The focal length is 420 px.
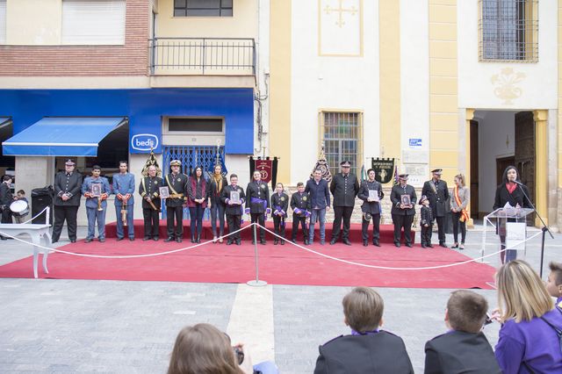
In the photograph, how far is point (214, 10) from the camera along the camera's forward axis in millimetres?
13969

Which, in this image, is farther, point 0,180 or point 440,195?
point 0,180

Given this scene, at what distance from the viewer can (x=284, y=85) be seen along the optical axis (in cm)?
1383

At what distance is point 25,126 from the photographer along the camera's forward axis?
13.3 meters

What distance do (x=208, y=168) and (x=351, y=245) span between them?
533 cm

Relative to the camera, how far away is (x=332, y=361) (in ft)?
6.68

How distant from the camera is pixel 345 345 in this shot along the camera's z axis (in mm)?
2109

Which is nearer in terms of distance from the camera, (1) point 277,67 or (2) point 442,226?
(2) point 442,226

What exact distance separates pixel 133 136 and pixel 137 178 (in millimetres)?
1344

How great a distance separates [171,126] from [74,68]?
330 centimetres

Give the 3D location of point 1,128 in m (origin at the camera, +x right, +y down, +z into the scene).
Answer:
(-9.10, -1.90, 13.59)

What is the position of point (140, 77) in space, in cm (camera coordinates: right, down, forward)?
(-423, -328, 1254)

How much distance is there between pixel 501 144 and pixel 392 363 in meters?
17.8

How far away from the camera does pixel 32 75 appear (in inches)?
495

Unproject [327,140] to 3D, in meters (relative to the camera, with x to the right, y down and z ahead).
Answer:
(1.53, -1.56, 13.88)

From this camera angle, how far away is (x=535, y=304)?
7.82ft

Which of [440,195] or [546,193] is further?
[546,193]

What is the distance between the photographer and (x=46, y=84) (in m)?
12.5

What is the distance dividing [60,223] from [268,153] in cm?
644

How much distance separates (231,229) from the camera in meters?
10.3

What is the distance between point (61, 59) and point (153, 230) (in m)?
6.33
